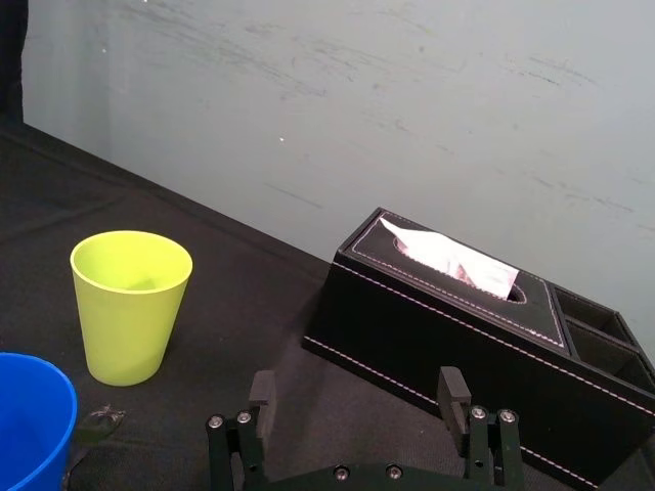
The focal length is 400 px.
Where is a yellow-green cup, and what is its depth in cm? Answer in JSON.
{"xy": [131, 305], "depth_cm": 21.1}
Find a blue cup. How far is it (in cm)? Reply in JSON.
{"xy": [31, 419], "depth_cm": 16.6}
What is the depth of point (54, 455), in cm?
12.9
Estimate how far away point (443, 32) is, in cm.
57.1
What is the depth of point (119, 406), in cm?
24.0
